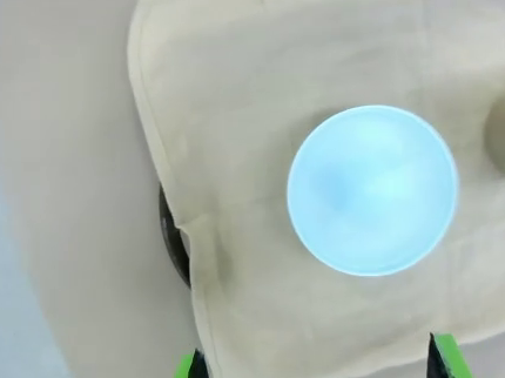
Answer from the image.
Input: Quick check: is the blue bowl at (371,182) more than 8 centimeters wide? (yes/no)
Output: yes
Input: Would the blue bowl at (371,182) need to be nudged right or left to be horizontally centred in the image?
Output: left
